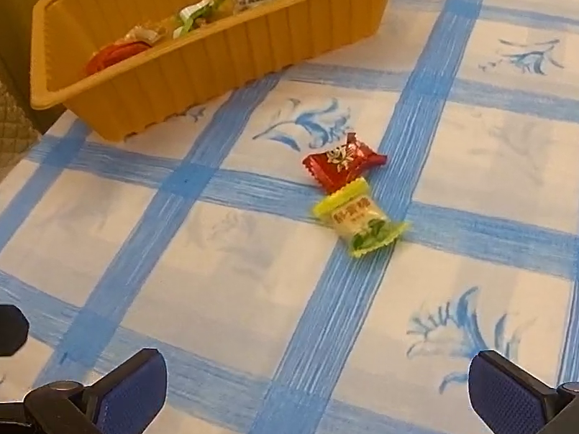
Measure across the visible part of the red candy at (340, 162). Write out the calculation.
Actual size ≈ 3.4 cm
Opposite edges: (314, 178), (369, 146)
Apparent size = √((369 - 314)² + (178 - 146)²) = 64 px
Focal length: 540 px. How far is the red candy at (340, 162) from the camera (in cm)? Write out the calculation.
Depth = focal length × actual size / apparent size = 540 × 3.4 / 64 = 28.7 cm
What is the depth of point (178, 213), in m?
0.302
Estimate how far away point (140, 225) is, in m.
0.302
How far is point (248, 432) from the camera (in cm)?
21.5
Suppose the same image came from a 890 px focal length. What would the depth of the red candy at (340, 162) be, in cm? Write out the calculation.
Depth = focal length × actual size / apparent size = 890 × 3.4 / 64 = 47.3 cm
